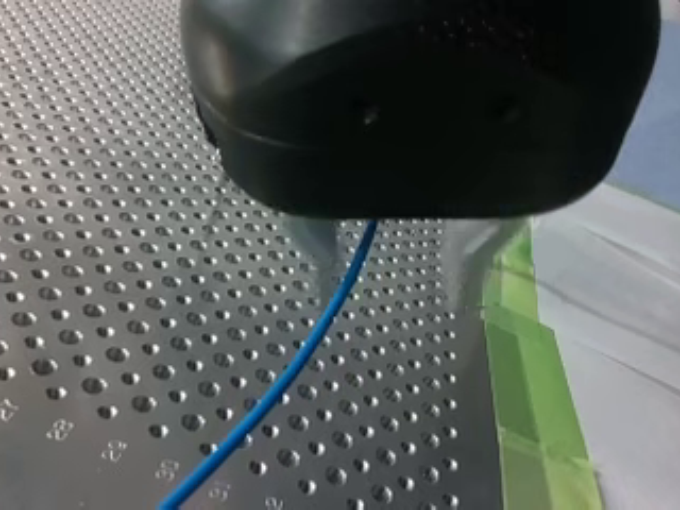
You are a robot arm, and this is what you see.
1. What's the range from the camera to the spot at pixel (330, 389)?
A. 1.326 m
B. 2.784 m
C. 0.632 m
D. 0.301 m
D. 0.301 m
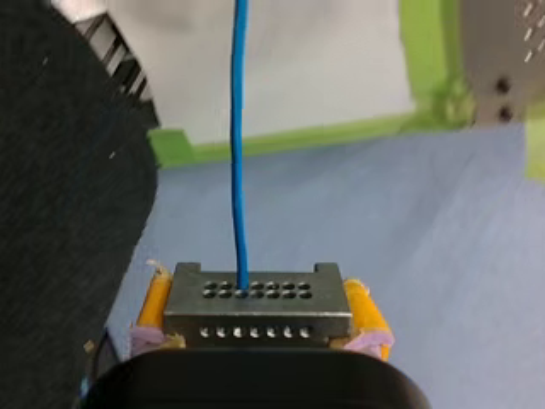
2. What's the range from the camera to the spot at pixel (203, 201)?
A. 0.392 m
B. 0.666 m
B. 0.666 m
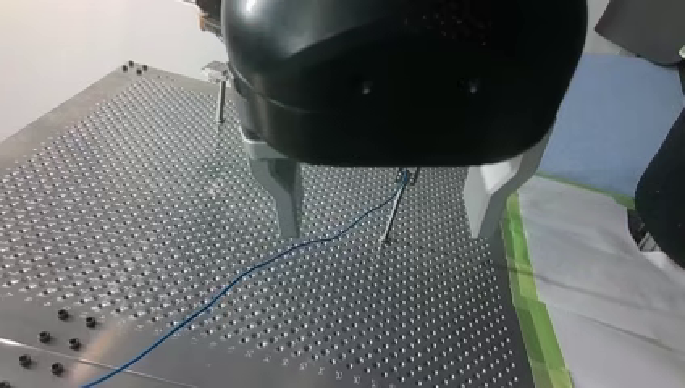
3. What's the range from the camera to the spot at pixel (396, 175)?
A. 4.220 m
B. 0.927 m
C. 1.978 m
B. 0.927 m
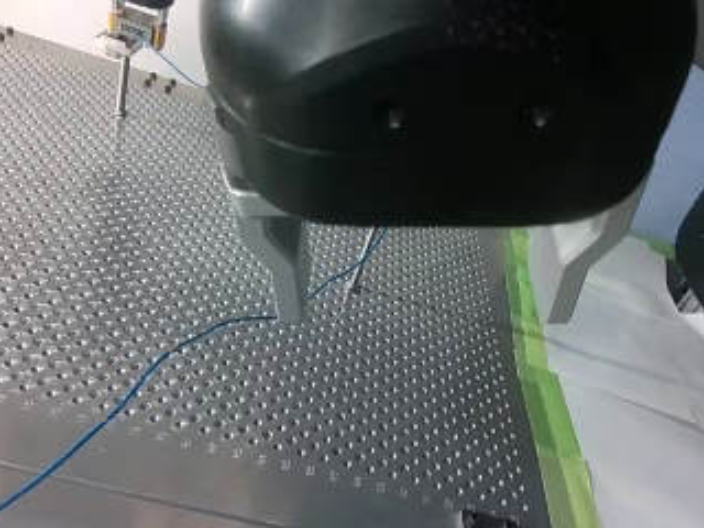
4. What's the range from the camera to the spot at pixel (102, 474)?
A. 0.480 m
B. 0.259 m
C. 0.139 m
A. 0.480 m
